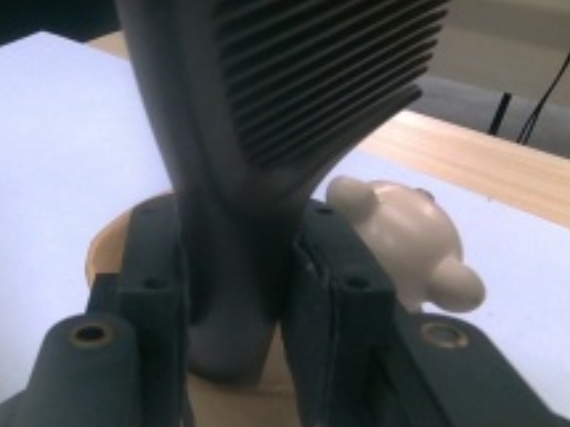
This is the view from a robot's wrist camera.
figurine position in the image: (399,240)
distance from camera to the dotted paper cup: dotted paper cup not visible
